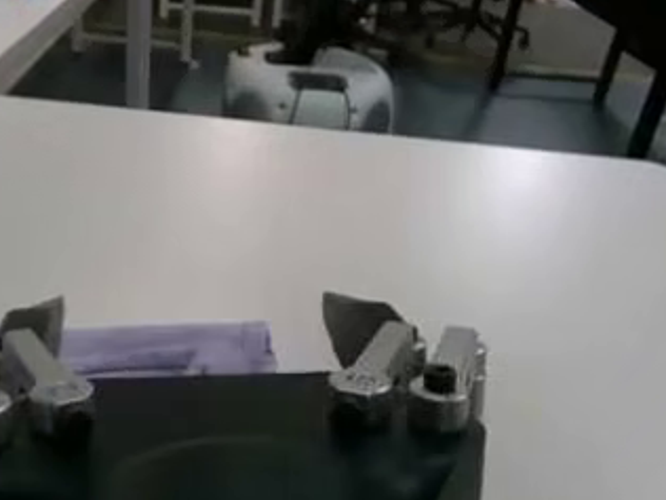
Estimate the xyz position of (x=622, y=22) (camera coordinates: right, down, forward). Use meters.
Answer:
(0.844, -0.679, 2.201)

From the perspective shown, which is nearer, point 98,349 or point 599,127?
point 98,349

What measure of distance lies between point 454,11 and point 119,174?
355.9 cm

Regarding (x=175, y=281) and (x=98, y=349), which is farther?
(x=175, y=281)

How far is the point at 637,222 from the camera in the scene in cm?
51.6

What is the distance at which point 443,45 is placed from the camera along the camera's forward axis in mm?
3661

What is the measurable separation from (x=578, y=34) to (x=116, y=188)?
399.3 centimetres

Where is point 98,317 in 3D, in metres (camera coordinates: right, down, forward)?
(-0.117, 0.034, 0.335)

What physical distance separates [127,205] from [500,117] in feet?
8.792

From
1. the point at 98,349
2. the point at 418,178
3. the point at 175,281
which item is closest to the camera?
the point at 98,349

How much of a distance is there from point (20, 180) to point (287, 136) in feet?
0.697

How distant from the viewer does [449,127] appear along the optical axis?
108.69 inches

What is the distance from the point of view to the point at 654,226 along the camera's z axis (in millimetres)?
513

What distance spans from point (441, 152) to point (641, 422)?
27.6cm

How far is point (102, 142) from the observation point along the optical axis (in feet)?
1.620

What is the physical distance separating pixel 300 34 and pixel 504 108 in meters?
1.087

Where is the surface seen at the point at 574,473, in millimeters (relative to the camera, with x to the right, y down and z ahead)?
(96, 91, 311)

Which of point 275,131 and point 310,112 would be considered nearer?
point 275,131

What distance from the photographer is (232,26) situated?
3496mm

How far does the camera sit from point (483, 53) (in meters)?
3.634

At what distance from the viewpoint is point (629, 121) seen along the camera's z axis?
3.058m

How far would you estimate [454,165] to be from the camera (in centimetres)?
55.2

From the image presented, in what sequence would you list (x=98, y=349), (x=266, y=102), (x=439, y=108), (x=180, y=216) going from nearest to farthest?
1. (x=98, y=349)
2. (x=180, y=216)
3. (x=266, y=102)
4. (x=439, y=108)
